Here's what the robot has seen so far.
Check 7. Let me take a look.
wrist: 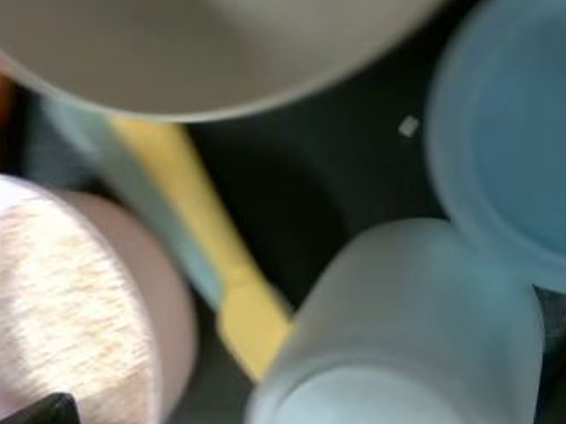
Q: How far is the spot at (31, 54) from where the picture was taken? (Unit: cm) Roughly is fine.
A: 17 cm.
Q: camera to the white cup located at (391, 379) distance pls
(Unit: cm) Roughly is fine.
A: 10 cm.
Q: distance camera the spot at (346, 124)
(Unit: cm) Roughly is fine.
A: 18 cm.
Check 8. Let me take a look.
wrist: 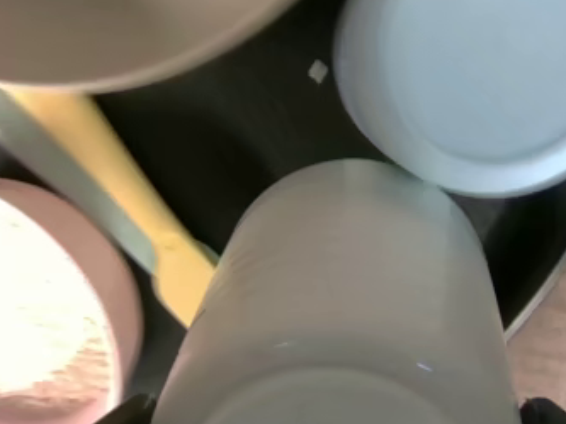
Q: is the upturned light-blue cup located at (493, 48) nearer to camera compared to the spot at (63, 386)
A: Yes.
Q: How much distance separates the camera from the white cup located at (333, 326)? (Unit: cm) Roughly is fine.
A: 7 cm.
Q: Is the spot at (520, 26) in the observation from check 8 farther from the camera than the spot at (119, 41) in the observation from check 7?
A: No.
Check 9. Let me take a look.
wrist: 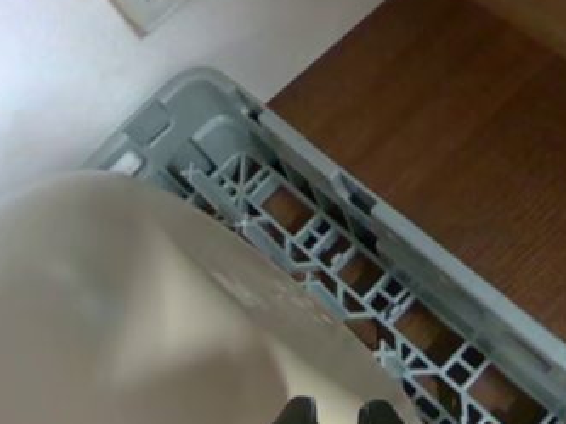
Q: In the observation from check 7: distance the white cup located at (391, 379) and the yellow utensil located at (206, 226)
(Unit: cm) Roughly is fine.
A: 11 cm.
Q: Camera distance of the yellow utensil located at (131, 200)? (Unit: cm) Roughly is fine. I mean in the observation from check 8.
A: 20 cm.
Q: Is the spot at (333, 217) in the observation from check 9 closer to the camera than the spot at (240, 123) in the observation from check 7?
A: No.
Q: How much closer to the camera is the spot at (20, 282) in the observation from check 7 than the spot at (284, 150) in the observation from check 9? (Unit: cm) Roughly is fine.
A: 12 cm.
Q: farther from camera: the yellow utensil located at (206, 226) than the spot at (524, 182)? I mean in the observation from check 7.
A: Yes.
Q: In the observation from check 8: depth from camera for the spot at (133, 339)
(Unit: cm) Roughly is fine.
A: 21 cm.
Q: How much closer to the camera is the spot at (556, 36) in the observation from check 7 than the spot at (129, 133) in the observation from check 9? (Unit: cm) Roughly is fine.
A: 29 cm.
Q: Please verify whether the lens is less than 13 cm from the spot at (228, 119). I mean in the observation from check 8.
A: No.
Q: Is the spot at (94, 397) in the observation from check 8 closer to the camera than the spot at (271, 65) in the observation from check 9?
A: Yes.
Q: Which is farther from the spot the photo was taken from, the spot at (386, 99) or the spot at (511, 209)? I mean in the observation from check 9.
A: The spot at (386, 99).
